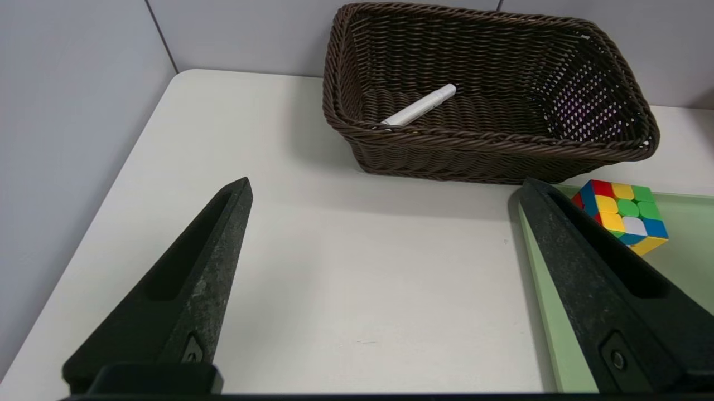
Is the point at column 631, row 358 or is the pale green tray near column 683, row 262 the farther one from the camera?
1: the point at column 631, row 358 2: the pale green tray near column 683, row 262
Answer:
2
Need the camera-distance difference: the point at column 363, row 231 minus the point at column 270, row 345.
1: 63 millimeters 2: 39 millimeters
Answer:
1
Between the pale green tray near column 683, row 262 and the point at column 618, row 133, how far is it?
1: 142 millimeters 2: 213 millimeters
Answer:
1
